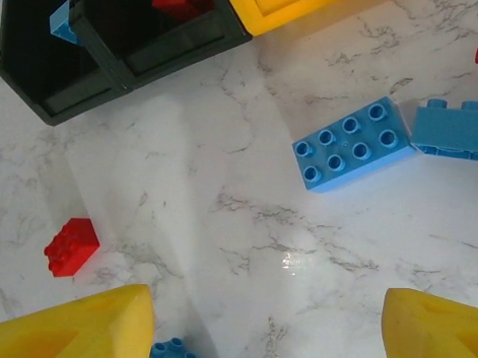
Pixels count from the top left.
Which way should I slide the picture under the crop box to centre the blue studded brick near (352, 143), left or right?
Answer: left
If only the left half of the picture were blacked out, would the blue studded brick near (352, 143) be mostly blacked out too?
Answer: no
